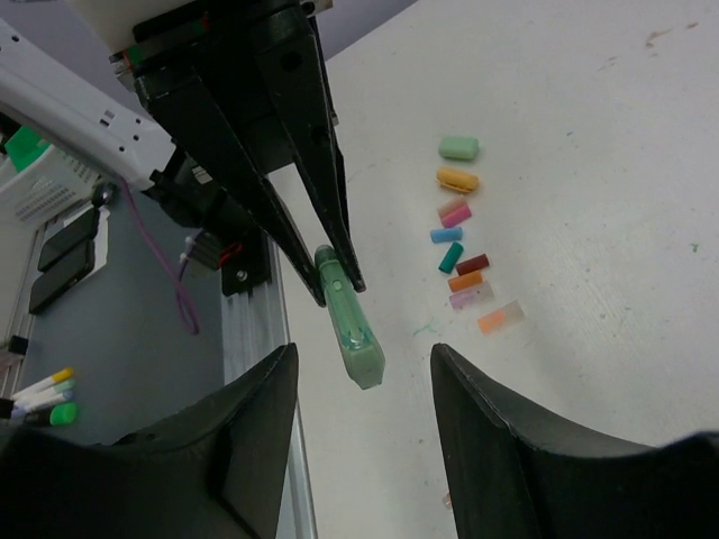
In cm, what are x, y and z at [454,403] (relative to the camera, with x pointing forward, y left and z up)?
(10.5, -2.0, -3.0)

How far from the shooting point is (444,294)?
1.383 feet

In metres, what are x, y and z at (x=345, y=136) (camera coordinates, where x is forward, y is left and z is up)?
(0.587, 0.031, 0.186)

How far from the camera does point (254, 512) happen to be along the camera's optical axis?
0.087 metres

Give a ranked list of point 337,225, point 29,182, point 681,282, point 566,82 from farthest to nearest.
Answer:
1. point 29,182
2. point 566,82
3. point 681,282
4. point 337,225

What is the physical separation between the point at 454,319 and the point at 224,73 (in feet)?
0.990

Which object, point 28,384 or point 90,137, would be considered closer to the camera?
point 90,137

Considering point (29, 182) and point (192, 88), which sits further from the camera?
point (29, 182)

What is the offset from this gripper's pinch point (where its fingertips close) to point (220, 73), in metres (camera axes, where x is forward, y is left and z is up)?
(0.009, 0.052, 0.091)

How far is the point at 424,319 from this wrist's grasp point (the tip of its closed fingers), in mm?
277

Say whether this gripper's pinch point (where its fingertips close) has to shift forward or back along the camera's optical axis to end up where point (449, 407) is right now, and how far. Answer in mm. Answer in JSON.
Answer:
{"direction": "back", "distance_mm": 40}

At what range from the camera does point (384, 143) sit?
546 mm

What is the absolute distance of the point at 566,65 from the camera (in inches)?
18.40

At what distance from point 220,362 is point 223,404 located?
0.454 metres

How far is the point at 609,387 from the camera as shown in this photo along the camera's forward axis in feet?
1.068

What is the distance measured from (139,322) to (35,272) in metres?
0.368

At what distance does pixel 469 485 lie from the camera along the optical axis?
0.295ft

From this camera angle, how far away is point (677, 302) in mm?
328

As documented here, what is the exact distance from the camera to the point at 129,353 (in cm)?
59.2

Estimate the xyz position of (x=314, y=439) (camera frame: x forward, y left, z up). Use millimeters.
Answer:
(422, 52, -156)

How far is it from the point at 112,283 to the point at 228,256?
0.246m

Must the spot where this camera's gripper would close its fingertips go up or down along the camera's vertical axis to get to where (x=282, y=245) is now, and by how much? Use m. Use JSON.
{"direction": "up", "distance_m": 0.032}

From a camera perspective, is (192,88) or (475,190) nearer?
(192,88)

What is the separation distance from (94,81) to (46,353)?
433 millimetres

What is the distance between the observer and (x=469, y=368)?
109 millimetres

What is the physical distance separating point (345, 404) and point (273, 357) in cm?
31.5

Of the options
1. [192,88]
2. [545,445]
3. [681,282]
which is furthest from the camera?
[681,282]
